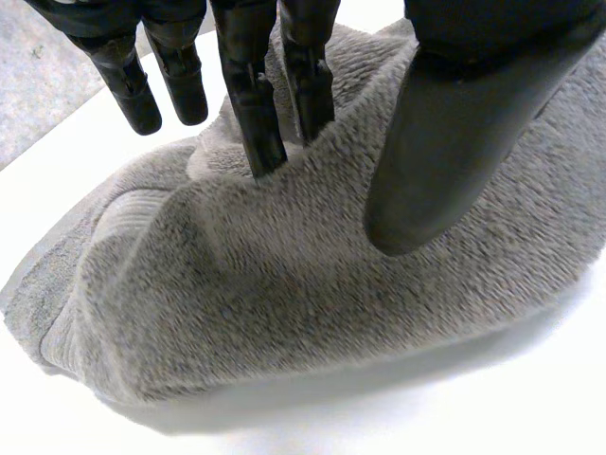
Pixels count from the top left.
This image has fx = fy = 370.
Q1. From the camera, how far is the spot at (75,159)?
A1. roughly 50.2 cm

Q2. How far would I have to move to get from the spot at (21,115) to the spot at (168,134) in a straight line?
A2. roughly 37.3 cm

Q3. I want to know how far the spot at (8,257) is from the camera.
A3. roughly 36.0 cm

Q4. From where this photo was taken, how far away is the spot at (92,161)?
A4. roughly 47.1 cm

Q5. Has the spot at (21,115) got more than 90 cm of space between it and the camera?
A5. no

Q6. Which is at a greater distance from the camera, the spot at (80,100) or the spot at (168,134)?
A6. the spot at (80,100)

Q7. What's the straight distance from the spot at (8,257) over to the spot at (75,159)?
A7. roughly 18.9 cm

Q8. The spot at (0,368) — depth?
A8. roughly 24.7 cm

